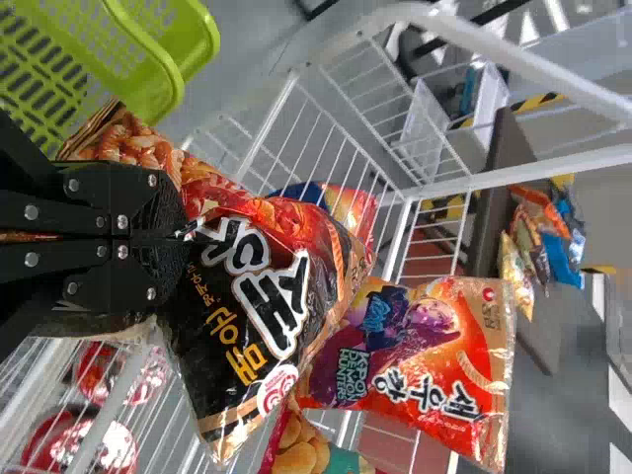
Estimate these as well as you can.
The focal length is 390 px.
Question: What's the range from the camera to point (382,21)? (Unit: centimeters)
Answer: Looks like 36.2cm.

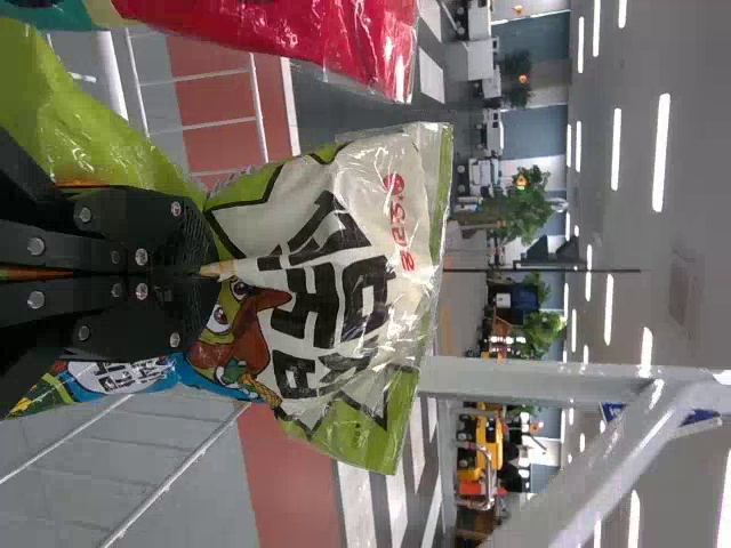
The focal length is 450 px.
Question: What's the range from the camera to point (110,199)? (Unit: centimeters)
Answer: Looks like 12.1cm.

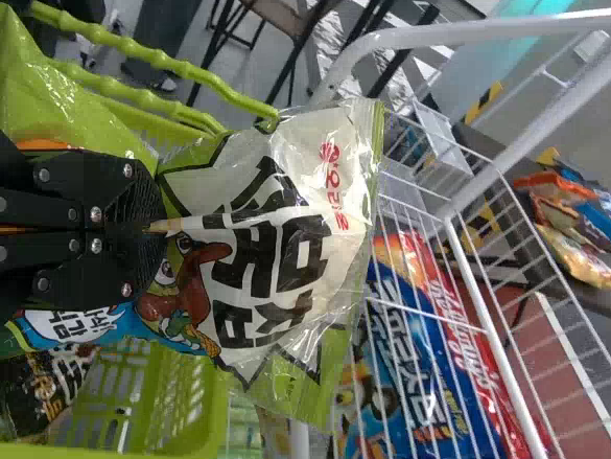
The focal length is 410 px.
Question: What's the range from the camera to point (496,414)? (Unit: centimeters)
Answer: Looks like 39.9cm.

